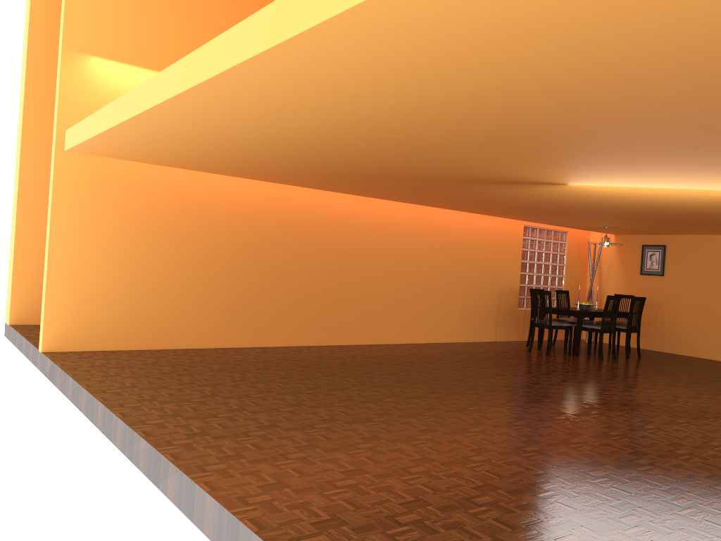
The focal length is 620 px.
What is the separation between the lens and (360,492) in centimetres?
262

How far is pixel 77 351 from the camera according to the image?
5602 millimetres

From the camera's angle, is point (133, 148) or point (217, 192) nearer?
point (133, 148)

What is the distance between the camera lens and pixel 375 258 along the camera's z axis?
24.9 ft

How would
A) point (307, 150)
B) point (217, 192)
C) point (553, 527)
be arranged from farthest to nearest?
point (217, 192), point (307, 150), point (553, 527)

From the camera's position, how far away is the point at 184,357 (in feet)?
18.7

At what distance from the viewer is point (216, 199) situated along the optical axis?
6.34 metres

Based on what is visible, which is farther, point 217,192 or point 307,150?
point 217,192

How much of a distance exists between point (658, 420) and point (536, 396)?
92 cm

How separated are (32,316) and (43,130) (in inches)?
84.5

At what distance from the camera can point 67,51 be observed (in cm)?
546

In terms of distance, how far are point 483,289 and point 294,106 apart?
20.1ft

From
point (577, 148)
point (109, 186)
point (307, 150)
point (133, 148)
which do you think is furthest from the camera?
point (109, 186)

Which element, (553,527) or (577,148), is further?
(577,148)

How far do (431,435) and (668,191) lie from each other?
2922mm

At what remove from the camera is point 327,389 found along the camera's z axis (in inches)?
186

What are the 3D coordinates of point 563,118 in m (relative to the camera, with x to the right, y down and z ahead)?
(0.96, -0.72, 2.96)

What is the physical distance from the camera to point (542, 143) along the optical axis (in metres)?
3.54

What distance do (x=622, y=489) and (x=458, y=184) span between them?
10.1 feet

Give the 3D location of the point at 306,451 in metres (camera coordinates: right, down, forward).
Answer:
(-0.27, 0.91, 3.14)

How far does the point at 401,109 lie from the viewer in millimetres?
3003

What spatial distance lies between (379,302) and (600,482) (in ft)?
15.8

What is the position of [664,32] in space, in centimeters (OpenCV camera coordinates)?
(91, -71, 188)
